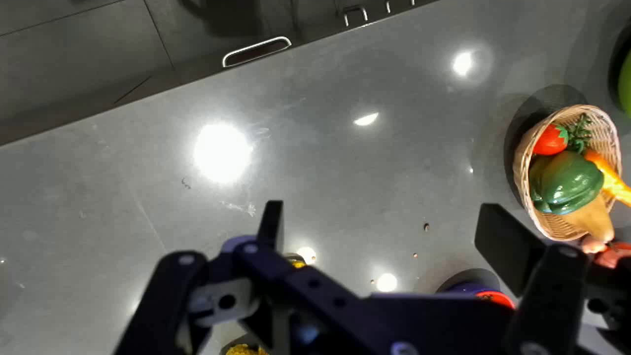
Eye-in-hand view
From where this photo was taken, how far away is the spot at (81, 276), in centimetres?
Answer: The camera is 43.5 cm from the spot at (81, 276).
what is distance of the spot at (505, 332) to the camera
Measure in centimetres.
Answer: Roughly 8.0 cm from the viewpoint.
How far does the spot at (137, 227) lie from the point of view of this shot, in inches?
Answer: That's 17.0 in.
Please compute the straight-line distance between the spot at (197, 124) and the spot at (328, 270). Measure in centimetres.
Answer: Roughly 27.6 cm.
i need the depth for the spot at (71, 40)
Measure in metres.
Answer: Its depth is about 0.813 m.
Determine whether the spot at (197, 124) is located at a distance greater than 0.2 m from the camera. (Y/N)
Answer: Y.
